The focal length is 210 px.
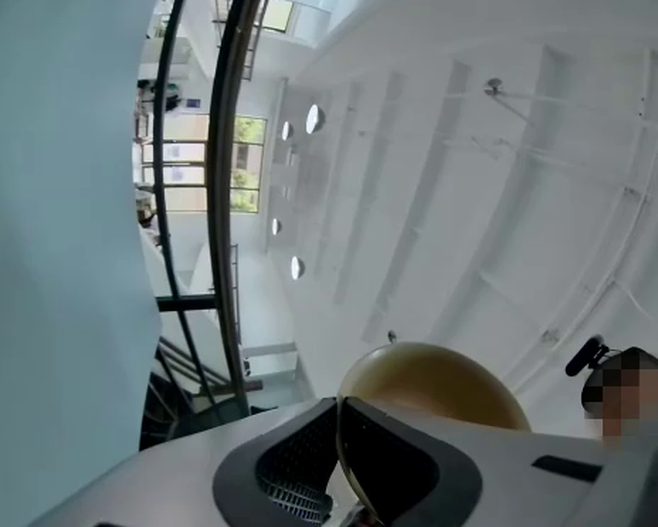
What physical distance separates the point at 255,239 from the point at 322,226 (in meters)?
2.98

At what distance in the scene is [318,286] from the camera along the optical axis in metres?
6.33

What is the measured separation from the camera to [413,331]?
341.4 centimetres

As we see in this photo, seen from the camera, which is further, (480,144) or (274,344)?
(274,344)

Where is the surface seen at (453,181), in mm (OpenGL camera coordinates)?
(1802, 1256, -2841)

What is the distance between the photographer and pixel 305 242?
6806mm

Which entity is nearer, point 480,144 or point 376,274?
point 480,144

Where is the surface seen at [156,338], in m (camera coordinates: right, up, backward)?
(-0.591, -0.238, -0.593)

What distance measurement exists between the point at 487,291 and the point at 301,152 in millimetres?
6259

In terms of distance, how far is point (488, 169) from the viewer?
2.30 meters

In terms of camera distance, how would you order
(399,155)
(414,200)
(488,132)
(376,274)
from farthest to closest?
(376,274), (399,155), (414,200), (488,132)

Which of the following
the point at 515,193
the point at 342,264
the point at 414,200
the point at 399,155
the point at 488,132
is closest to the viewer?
the point at 515,193

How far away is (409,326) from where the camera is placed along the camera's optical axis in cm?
353.5

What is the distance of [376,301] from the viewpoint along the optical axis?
423.8cm

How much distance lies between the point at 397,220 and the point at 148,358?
3936mm

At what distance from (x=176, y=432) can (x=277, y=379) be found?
5256 mm

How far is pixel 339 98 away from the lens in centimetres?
502.3

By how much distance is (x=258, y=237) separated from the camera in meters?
7.76

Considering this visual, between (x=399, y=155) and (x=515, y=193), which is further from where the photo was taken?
(x=399, y=155)

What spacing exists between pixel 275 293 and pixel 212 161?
5624mm

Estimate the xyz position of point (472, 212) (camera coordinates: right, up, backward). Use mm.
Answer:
(1905, 729, -2537)

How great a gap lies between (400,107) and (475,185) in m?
2.32

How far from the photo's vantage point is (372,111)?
4282 mm
